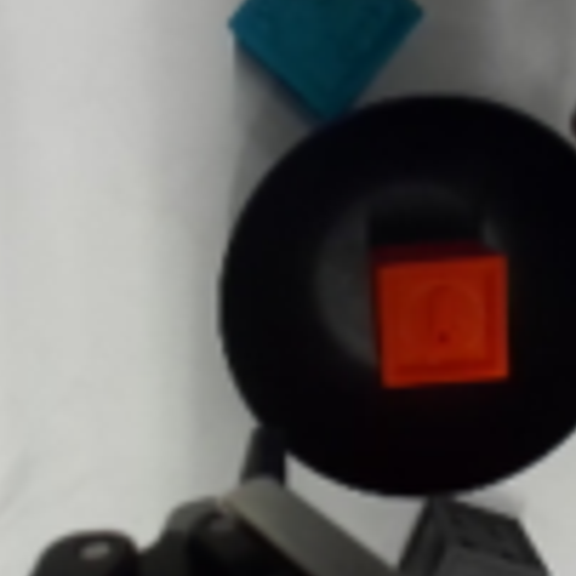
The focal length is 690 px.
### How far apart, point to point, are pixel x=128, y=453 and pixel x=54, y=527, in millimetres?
60 millimetres.

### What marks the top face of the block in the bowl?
A square border around a raised shape

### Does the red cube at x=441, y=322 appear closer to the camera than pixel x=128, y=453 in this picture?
Yes.

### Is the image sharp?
No, the image is soft and blurry.

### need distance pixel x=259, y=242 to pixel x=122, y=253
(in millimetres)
80 millimetres.

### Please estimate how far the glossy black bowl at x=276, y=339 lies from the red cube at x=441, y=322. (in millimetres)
80 millimetres.

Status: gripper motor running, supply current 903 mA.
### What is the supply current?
903 mA

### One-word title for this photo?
Blocks

